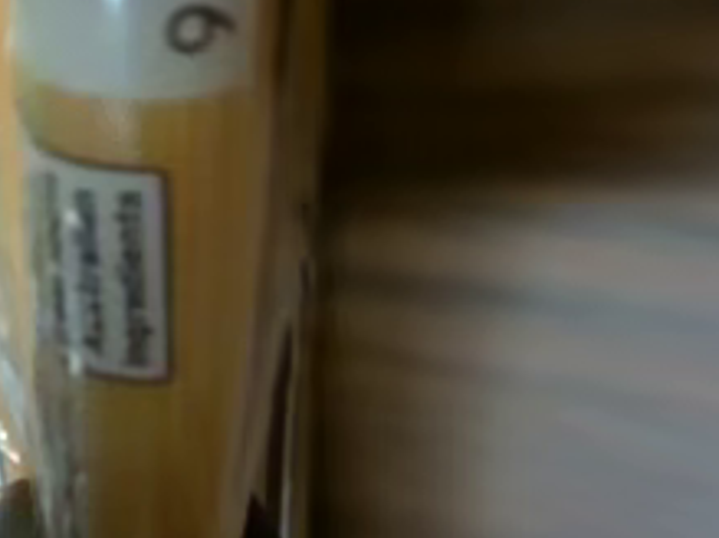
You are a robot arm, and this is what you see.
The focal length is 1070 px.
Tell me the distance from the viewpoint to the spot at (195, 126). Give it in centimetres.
6.3 cm

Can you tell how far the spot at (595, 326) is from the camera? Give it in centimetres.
11.0 cm

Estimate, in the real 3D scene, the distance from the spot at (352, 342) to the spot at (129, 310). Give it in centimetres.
5.6 cm

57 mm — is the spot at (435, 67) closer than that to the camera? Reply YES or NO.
NO

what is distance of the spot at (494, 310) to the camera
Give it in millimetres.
113 mm

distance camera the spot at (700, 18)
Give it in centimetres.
9.1 cm

